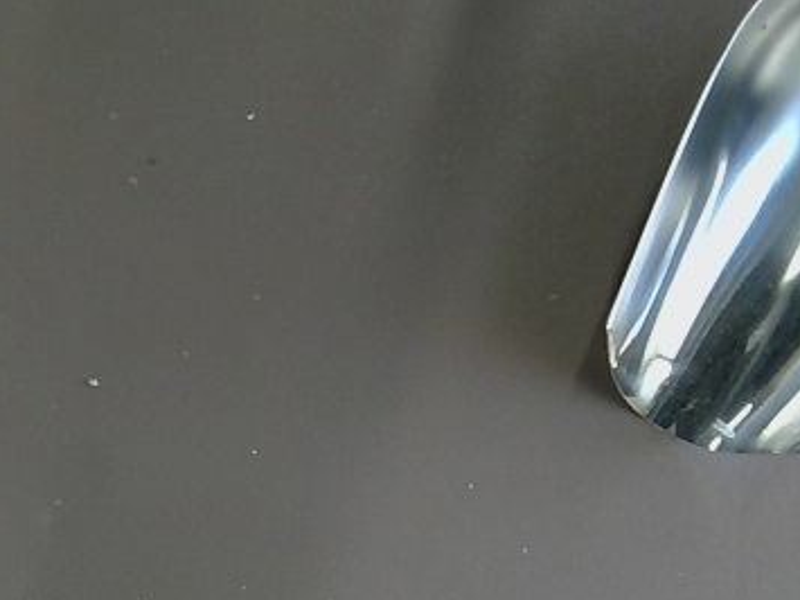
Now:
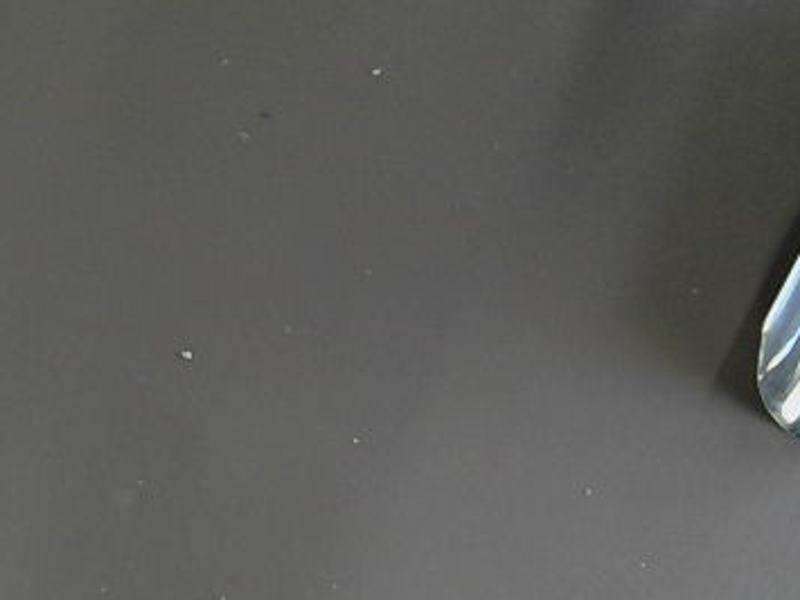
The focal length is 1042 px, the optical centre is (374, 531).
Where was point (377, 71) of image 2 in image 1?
[251, 115]
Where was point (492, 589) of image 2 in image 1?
[389, 581]
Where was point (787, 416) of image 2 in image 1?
[642, 401]
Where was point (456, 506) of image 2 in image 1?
[350, 506]
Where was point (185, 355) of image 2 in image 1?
[92, 383]
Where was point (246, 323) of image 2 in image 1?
[146, 350]
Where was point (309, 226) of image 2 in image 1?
[198, 258]
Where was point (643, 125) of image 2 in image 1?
[494, 148]
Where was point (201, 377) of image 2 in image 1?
[108, 403]
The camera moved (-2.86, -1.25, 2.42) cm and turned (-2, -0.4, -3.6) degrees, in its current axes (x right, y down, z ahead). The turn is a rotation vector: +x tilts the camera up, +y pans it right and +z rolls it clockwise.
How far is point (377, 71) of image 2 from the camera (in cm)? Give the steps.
In image 1: (251, 115)
Lens distortion: small
With the camera's turn undone = (251, 115) rotated by (2, 0.4, 3.6) degrees = (284, 66)
Shift in x = 284 - 377 = -93 px
Pixels from centre = 284 - 374 = -90 px
Depth = (focal length × move right - pixels from centre × move ahead) / shift = (1042 × (-2.86) - (-90) × 2.42) / (-93) = (-2980.12 - (-217.8)) / (-93) = -2762.32 / (-93) = 29.7 cm
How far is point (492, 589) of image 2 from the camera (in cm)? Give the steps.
In image 1: (389, 581)
Lens distortion: small
With the camera's turn undone = (389, 581) rotated by (2, 0.4, 3.6) degrees = (394, 546)
Shift in x = 394 - 492 = -98 px
Pixels from centre = 394 - 374 = 20 px
Depth = (focal length × move right - pixels from centre × move ahead) / shift = (1042 × (-2.86) - 20 × 2.42) / (-98) = (-2980.12 - 48.4) / (-98) = -3028.52 / (-98) = 30.9 cm
